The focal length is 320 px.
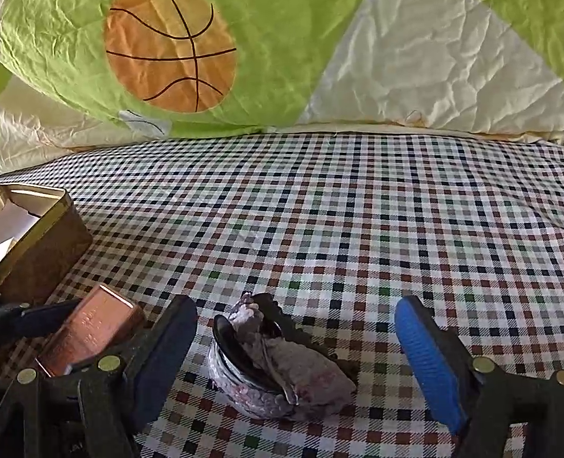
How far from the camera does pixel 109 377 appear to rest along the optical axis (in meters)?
0.07

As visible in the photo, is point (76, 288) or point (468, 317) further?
point (76, 288)

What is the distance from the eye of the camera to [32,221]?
0.906 feet

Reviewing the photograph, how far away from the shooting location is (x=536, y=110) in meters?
0.25

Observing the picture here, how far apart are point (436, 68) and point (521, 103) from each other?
0.379ft

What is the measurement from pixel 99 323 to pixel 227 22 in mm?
276

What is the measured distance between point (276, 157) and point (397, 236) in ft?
0.51

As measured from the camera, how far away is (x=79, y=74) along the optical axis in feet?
0.97

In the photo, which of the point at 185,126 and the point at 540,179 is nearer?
the point at 540,179

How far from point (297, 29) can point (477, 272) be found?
0.841 ft

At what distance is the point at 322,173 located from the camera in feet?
0.92

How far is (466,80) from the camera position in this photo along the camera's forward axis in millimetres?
257

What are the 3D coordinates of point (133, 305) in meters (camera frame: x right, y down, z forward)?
(-0.087, 0.045, 0.166)

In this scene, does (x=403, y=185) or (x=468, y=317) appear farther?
(x=403, y=185)

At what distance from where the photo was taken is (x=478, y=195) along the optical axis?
230 millimetres

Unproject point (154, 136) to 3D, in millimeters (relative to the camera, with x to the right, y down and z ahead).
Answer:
(-166, -119, 374)

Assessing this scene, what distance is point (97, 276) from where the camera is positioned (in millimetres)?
214
